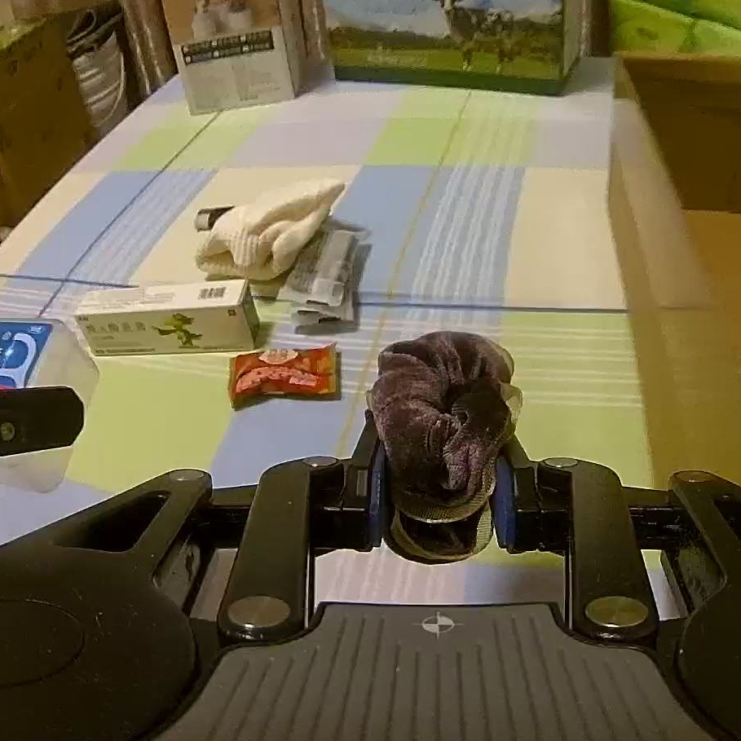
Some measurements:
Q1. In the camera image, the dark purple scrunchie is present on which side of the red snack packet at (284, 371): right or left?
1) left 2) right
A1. 2

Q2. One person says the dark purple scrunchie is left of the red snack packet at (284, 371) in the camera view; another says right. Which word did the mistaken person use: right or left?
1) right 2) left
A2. 2

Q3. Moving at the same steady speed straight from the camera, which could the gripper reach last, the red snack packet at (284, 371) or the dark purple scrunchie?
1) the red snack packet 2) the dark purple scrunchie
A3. 1

